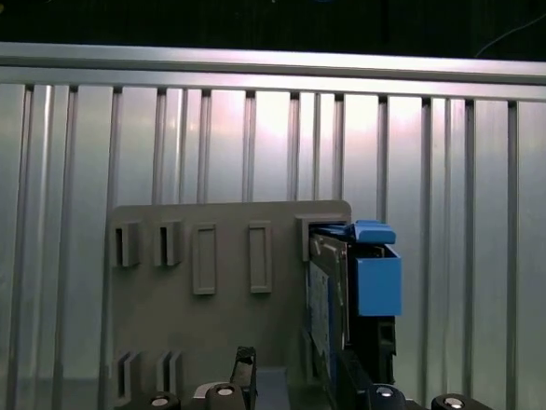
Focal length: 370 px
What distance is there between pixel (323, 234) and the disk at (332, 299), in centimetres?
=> 4.8 centimetres
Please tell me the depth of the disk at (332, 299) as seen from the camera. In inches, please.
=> 7.9 inches
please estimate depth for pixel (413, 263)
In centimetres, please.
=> 32.5 centimetres
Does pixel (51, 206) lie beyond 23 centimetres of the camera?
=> Yes
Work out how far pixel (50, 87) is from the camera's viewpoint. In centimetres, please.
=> 32.5 centimetres
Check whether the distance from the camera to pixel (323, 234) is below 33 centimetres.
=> Yes
